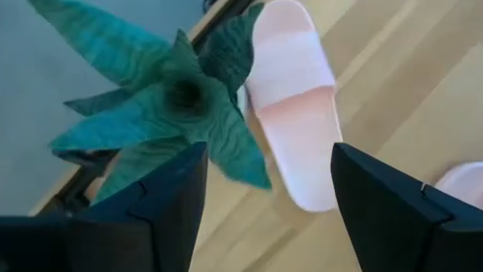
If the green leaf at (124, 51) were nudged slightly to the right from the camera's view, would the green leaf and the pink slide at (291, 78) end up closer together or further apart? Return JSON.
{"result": "closer together"}
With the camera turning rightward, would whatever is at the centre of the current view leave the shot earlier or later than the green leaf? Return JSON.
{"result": "later"}
